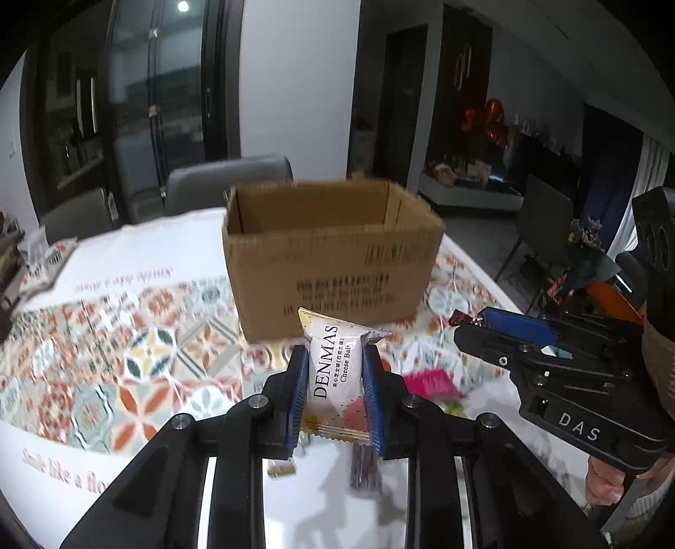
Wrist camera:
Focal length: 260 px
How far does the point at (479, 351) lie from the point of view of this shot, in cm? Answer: ~13 cm.
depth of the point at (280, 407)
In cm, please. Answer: ~8 cm.
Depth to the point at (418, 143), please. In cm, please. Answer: ~233 cm.
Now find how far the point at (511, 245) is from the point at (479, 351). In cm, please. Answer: ~266 cm.
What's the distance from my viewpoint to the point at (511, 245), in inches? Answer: ~84 in.
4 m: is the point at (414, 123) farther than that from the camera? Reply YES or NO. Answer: NO.
